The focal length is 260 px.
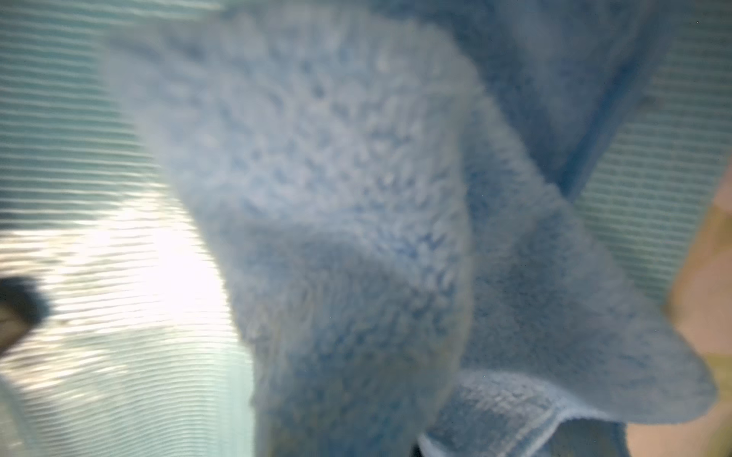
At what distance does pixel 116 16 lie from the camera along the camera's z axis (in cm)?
8.0

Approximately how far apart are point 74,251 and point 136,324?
3.7 cm

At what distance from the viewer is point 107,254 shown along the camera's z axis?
0.10 m

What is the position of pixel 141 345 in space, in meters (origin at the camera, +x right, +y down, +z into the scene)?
(-0.102, 0.049, 0.117)

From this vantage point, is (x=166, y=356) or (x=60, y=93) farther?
(x=166, y=356)

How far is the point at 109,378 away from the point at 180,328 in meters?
0.05

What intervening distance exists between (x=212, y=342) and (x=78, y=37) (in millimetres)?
111

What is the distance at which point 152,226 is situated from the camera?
0.329 feet

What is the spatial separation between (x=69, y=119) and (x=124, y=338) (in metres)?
0.09

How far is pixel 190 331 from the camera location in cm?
11.3

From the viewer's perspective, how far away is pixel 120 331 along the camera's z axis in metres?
0.12

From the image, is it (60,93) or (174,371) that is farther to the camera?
(174,371)

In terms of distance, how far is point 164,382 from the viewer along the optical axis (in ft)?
0.40

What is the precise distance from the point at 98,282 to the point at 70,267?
12mm

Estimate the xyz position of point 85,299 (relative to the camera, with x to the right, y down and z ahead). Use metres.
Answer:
(-0.122, 0.028, 0.111)

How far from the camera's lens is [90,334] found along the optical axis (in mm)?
117

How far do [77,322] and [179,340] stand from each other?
0.05m

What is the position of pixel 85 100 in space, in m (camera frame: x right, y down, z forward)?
(-0.095, -0.042, 0.087)

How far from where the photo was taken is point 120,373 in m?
0.12

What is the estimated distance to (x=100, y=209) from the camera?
9.8cm
